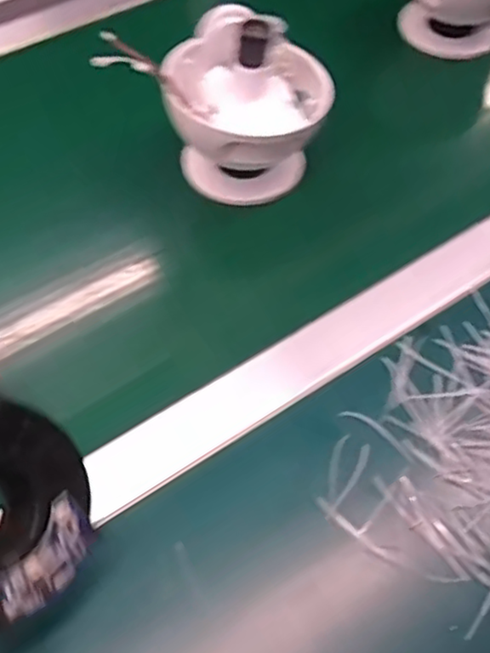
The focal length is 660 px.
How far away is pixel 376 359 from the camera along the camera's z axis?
435mm

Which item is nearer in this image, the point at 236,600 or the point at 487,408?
the point at 236,600

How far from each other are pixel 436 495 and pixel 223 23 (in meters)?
0.370

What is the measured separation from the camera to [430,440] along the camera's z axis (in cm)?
40.3

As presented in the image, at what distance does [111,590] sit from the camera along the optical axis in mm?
343

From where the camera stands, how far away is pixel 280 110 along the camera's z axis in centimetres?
48.6

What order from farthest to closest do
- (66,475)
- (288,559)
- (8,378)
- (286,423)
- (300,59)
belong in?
(8,378)
(300,59)
(286,423)
(288,559)
(66,475)

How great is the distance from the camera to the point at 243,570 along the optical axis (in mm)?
353

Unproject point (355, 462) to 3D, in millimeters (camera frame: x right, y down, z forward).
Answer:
(66, 82, 391)

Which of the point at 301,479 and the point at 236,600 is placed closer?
the point at 236,600

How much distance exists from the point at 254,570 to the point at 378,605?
68 mm

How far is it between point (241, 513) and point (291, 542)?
3.2 cm

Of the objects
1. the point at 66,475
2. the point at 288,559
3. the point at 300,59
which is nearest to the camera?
the point at 66,475

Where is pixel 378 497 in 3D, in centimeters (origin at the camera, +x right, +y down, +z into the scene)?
(7.8, 10.0, 37.9)

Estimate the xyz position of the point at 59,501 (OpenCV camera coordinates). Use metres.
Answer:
(-0.089, 0.083, 0.303)

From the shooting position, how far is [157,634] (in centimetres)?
33.7

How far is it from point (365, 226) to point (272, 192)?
34.3cm

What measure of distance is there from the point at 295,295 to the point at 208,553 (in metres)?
0.636

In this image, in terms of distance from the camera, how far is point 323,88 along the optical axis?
49.8cm

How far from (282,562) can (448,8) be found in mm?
518

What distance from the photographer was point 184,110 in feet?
1.538

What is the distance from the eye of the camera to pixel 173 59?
49.9 cm
